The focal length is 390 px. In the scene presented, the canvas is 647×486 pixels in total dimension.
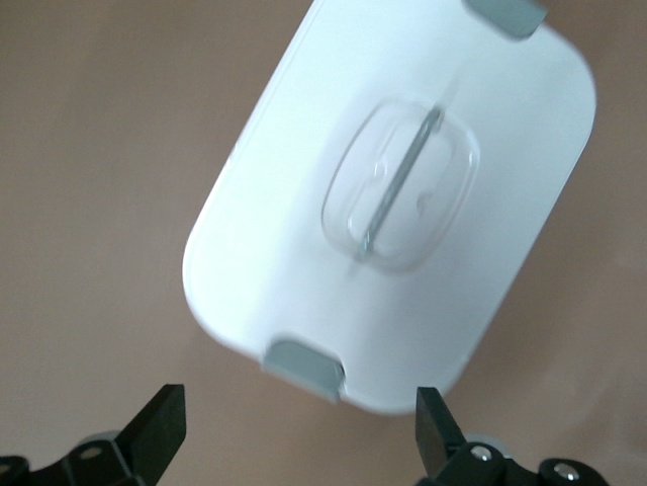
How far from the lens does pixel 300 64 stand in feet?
0.904

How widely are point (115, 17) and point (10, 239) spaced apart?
245 millimetres

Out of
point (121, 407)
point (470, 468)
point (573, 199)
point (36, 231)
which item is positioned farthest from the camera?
point (573, 199)

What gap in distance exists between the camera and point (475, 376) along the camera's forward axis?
0.476m

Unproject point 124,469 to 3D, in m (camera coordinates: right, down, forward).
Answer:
(-0.050, 0.055, 0.097)

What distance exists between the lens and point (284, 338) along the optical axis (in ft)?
0.993

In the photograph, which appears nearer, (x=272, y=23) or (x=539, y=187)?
(x=539, y=187)

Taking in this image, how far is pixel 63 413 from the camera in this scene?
0.420m

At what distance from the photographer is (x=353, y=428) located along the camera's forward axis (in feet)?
1.520

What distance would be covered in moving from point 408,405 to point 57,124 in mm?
425

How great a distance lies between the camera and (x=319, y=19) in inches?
10.73

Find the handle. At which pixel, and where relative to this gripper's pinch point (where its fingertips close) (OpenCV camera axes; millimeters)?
(397, 184), offset (65, -110, 135)

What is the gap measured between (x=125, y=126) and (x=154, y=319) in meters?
0.203

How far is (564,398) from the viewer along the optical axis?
1.627 ft

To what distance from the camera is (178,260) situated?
416 millimetres

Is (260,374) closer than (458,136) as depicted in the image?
No

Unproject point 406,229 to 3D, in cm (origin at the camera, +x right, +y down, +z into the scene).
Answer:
(6.2, -1.4, 30.5)

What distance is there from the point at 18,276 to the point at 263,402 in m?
0.289

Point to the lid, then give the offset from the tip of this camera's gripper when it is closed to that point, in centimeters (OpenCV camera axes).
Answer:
[303, 233], offset (-0.7, -7.3, 13.1)
